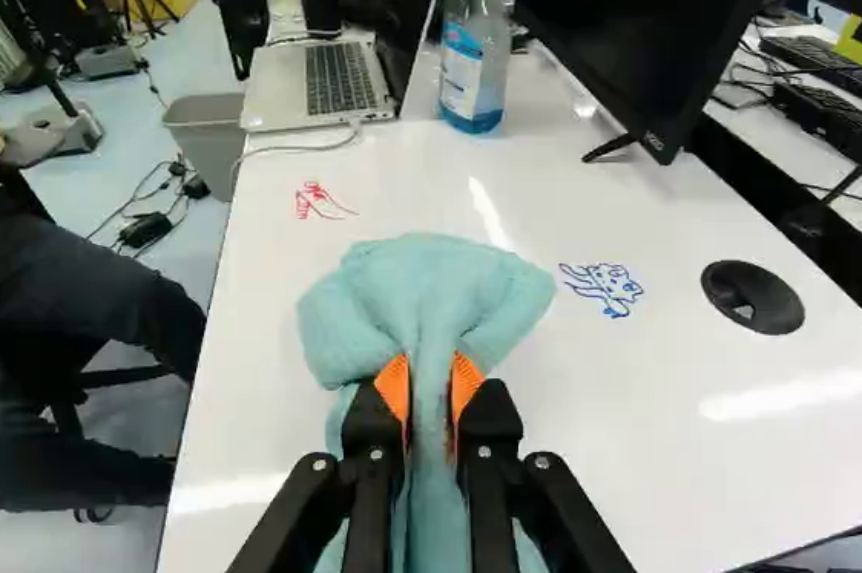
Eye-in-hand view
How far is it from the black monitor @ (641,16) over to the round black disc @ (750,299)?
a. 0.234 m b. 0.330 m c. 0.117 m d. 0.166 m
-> b.
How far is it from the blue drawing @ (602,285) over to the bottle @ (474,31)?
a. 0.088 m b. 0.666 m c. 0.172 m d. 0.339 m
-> d.
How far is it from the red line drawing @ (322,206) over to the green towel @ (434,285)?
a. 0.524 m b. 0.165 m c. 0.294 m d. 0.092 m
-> c.
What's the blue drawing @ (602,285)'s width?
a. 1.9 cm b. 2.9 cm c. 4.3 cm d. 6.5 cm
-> d.
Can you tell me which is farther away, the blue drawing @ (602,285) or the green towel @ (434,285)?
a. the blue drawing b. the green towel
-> a.
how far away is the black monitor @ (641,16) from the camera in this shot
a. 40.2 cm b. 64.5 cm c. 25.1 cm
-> a.
